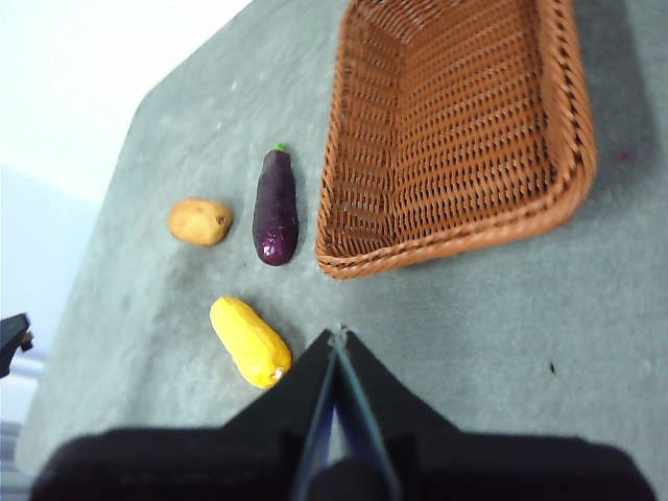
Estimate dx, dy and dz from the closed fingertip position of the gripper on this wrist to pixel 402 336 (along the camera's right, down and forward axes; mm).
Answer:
(44, 38, 207)

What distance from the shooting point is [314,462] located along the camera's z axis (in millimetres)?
91

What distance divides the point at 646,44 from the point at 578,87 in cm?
9.3

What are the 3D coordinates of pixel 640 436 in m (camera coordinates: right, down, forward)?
(0.145, 0.091, 0.229)

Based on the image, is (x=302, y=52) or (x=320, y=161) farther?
(x=302, y=52)

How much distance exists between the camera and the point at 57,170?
1.006m

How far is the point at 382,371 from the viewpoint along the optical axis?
0.338 ft

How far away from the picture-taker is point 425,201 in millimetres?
358

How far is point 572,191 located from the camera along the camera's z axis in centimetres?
22.8

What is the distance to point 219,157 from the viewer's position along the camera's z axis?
0.648 m

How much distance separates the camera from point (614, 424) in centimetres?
23.8

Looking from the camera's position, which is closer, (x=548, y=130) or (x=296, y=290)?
(x=548, y=130)

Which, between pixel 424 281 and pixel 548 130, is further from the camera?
pixel 424 281

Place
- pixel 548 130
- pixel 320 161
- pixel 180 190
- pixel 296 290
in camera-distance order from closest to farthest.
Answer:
pixel 548 130 → pixel 296 290 → pixel 320 161 → pixel 180 190

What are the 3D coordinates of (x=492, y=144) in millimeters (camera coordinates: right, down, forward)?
(106, -74, 334)

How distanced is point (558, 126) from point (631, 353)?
12.3 centimetres

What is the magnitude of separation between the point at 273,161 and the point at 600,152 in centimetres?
31.5

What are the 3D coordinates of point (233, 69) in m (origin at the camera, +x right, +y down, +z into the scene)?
(-0.168, -0.277, 0.727)

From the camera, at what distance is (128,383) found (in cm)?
59.0

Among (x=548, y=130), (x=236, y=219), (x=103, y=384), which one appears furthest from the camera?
(x=103, y=384)

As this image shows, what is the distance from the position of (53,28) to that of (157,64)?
0.568 feet

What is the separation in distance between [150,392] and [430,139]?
424mm

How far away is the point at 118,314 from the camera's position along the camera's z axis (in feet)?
2.249

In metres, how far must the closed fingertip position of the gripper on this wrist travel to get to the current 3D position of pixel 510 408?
0.183

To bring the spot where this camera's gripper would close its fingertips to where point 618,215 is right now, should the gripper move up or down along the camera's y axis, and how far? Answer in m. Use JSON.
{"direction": "up", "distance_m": 0.045}

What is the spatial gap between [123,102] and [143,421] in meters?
0.686

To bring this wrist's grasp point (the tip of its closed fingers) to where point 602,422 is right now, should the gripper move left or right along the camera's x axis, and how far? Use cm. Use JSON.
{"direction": "right", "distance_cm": 13.3}
